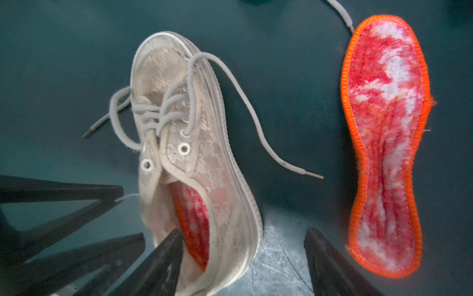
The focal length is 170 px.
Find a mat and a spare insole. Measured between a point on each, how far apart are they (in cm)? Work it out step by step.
Mat: pixel (281, 77), depth: about 19.9 cm
Spare insole: pixel (389, 143), depth: about 15.5 cm
Gap across the image: about 11.7 cm
Depth gap = 19.9 - 15.5 = 4.4 cm
Total distance = sqrt(gap across the image^2 + depth gap^2) = sqrt(11.7^2 + 4.4^2) = 12.5 cm
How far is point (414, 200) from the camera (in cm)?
15.9
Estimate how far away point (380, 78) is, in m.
0.170
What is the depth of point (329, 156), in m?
0.178
